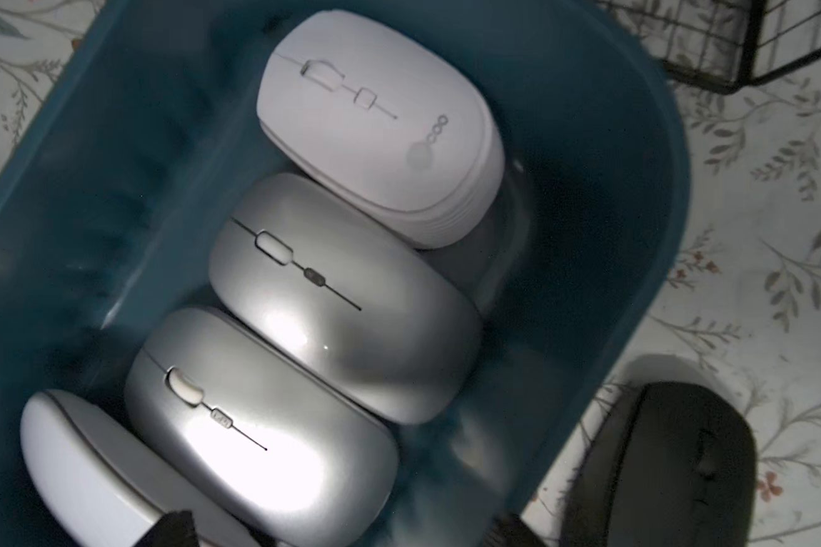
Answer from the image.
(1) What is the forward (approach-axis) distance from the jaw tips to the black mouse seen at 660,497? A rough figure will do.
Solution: 5 centimetres
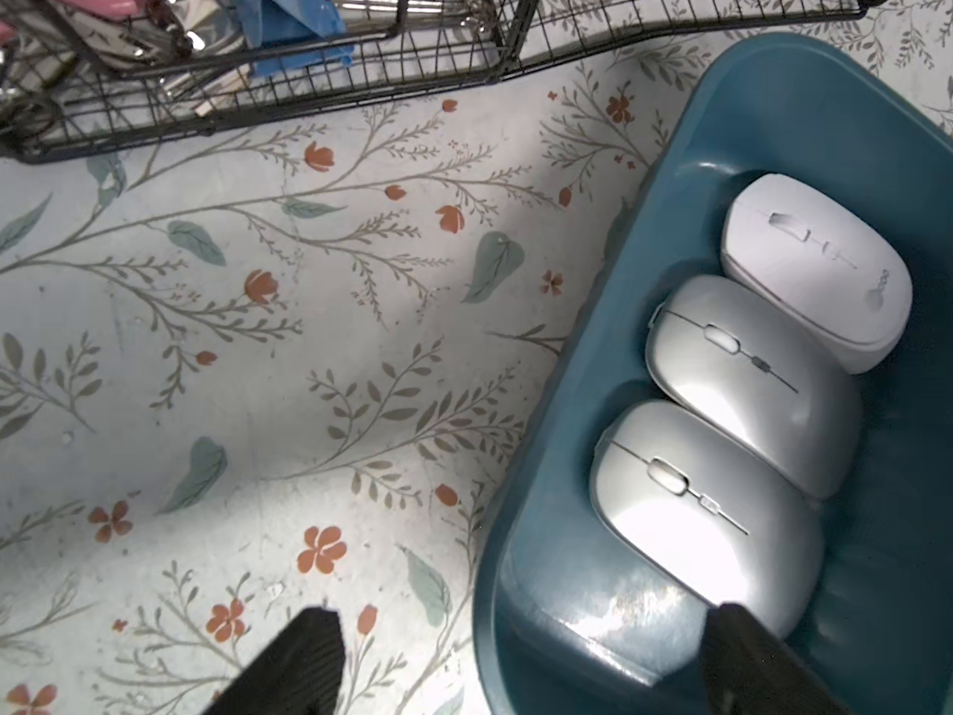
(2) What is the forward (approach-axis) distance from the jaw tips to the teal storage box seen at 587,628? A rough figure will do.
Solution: 7 centimetres
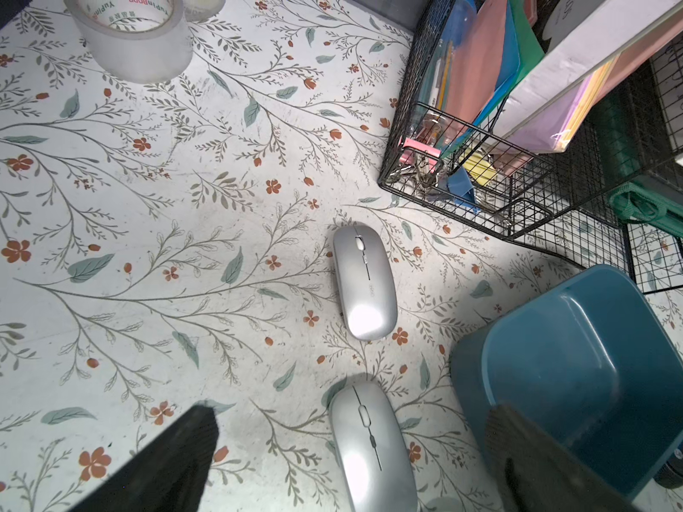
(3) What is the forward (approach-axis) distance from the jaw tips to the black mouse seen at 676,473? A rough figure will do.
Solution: 11 centimetres
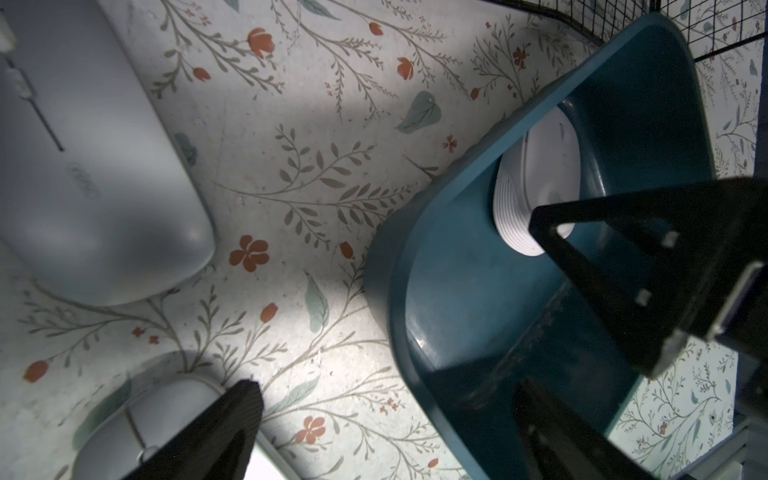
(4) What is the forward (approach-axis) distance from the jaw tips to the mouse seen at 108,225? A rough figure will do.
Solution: 2 centimetres
